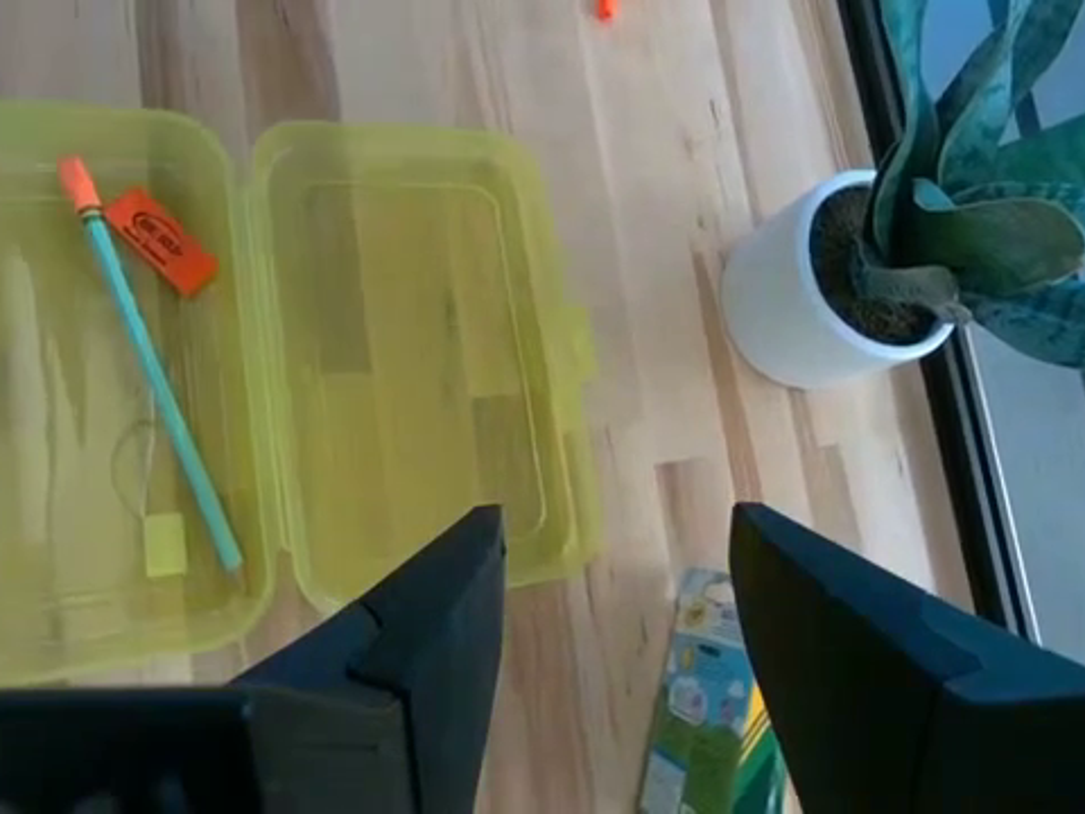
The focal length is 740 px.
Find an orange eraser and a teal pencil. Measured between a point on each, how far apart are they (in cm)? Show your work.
Orange eraser: at (163, 236), depth: about 32.0 cm
Teal pencil: at (163, 412), depth: about 30.9 cm
Gap across the image: about 7.7 cm
Depth gap = 32.0 - 30.9 = 1.1 cm
Distance = sqrt(gap across the image^2 + depth gap^2) = sqrt(7.7^2 + 1.1^2) = 7.8 cm
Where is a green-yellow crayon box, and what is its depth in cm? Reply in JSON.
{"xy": [708, 706], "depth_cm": 31.5}
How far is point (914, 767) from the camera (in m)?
0.063
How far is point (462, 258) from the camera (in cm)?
36.8
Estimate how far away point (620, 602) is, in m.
0.363
